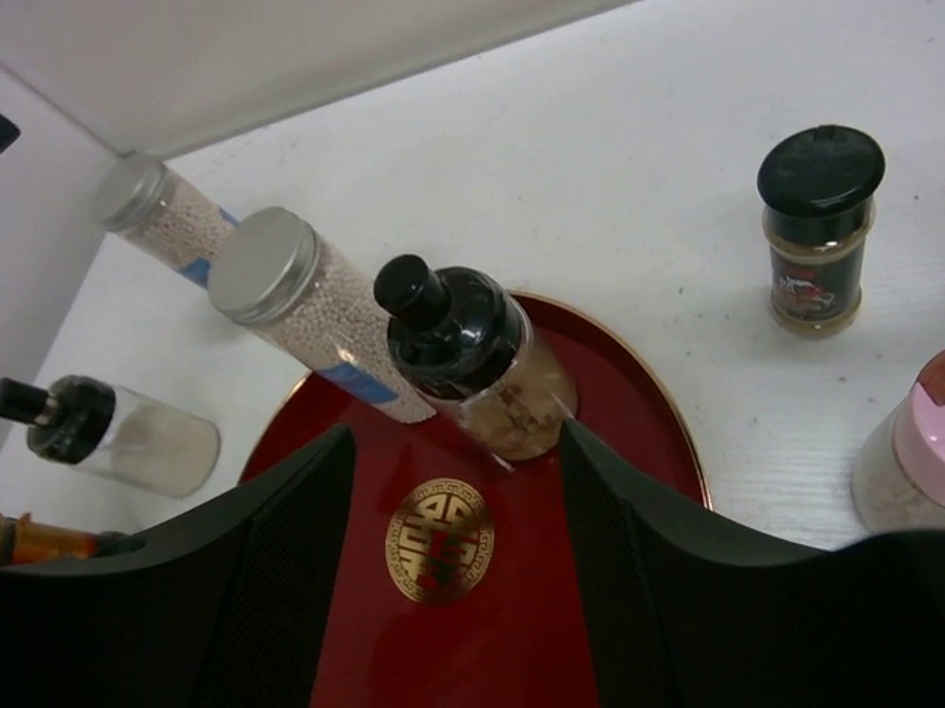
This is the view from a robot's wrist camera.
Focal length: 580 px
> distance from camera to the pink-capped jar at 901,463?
The pink-capped jar at 901,463 sits about 18.6 cm away.
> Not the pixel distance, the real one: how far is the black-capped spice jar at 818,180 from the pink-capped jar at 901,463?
roughly 10.3 cm
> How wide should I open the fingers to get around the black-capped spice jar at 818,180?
I'd estimate 3.8 cm.
